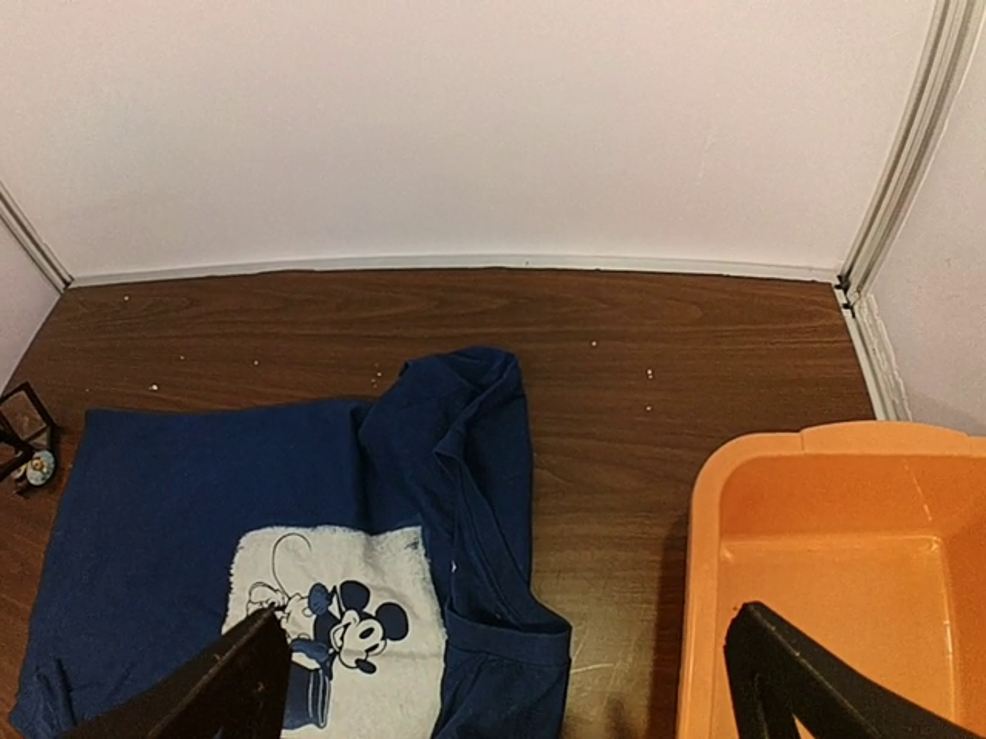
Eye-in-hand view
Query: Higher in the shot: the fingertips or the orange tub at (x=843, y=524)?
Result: the orange tub at (x=843, y=524)
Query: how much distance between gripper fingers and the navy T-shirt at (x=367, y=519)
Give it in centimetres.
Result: 31.3
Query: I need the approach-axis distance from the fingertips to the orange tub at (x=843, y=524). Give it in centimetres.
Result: 18.3
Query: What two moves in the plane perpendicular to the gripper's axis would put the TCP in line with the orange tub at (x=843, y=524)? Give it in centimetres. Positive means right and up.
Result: [25.3, -14.9]
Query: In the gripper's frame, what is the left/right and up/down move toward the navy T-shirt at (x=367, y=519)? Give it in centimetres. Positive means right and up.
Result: [-10.4, -17.4]
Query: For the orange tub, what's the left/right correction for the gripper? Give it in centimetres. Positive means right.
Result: 25.3
